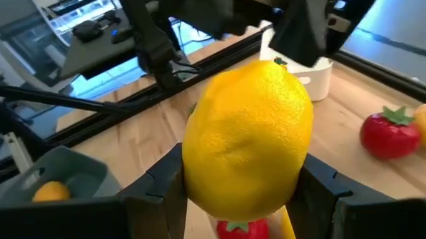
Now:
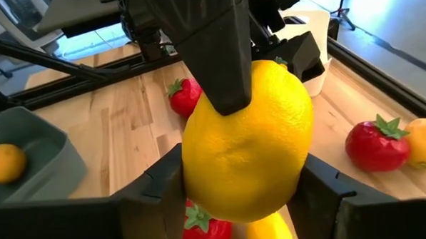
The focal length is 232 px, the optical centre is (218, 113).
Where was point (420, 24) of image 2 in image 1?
[415, 14]
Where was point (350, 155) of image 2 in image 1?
[365, 146]
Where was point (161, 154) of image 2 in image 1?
hidden
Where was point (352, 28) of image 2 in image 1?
hidden
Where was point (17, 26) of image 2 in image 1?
[35, 76]
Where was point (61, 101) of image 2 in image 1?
[90, 137]
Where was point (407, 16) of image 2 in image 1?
[400, 9]
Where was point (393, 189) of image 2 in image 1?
[413, 173]
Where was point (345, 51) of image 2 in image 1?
[347, 55]
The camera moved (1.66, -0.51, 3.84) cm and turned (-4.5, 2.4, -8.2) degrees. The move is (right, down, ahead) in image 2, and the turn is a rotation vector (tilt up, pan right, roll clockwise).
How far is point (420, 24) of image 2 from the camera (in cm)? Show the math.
Same point in image 1: (415, 14)
Lens distortion: small
With the camera's turn undone = (415, 14) rotated by (4.5, -2.4, 8.2) degrees = (418, 25)
Disparity in x = 418 - 420 = -2 px, too small to triangulate
Estimated depth: about 200.3 cm
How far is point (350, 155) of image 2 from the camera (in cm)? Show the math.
Same point in image 1: (365, 146)
Lens distortion: small
With the camera's turn undone = (365, 146) rotated by (4.5, -2.4, 8.2) degrees = (346, 146)
Disparity in y = 146 - 155 = -9 px, too small to triangulate
Estimated depth: about 31.1 cm
